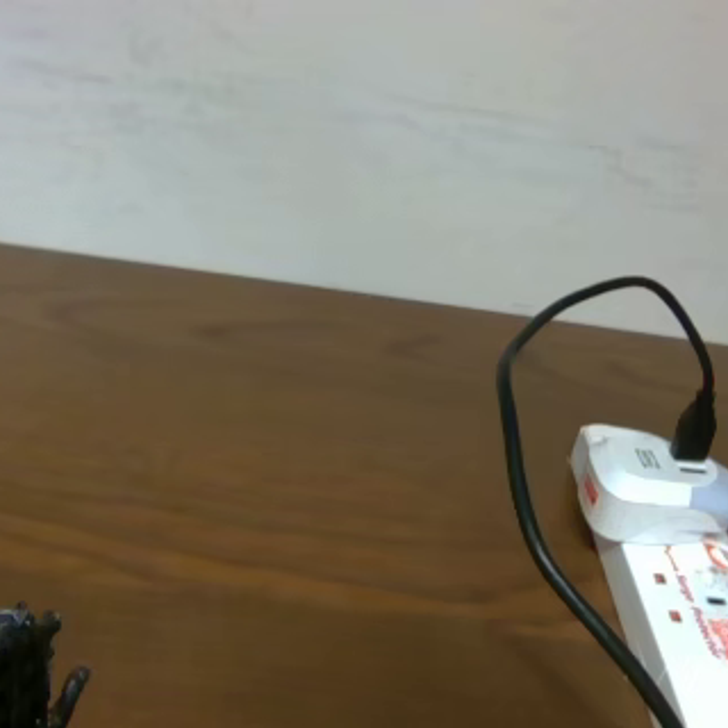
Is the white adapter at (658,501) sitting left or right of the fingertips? right
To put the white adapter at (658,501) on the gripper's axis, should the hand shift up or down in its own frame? down
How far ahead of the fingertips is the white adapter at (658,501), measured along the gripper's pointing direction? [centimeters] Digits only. 21.5
